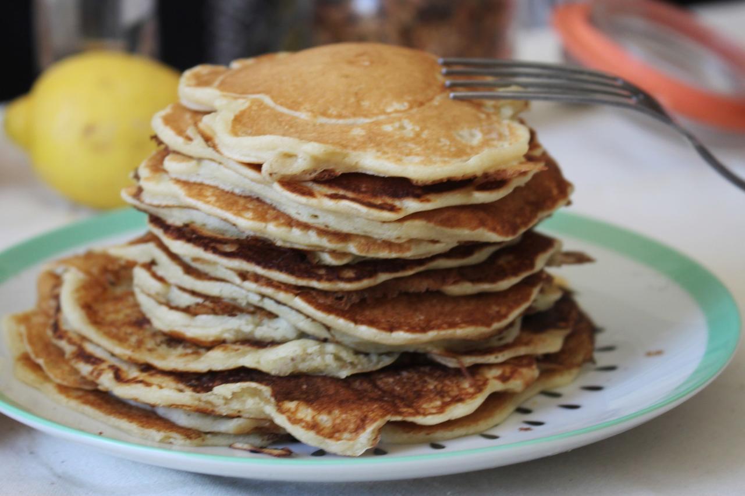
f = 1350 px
Which has more distance from the camera: the lemon at x=92, y=121 or the fork tine at x=545, y=86?
the lemon
How far does the pancake at x=308, y=395 lie from the point of view of this shot? Roughly is fine.
around 37 cm
Determine whether the spot at x=307, y=232 is positioned at a distance of less than 50 cm from the camera. Return a boolean.
true
How far is the top pancake at x=351, y=114 from the lemon at x=92, y=121? Roughly is fine.
around 23 cm
What's the depth to the top pancake at x=351, y=114? Roughly is fine.
around 38 cm
Between the spot at x=637, y=192 and the stack of pancakes, which is at greater depth?
the spot at x=637, y=192
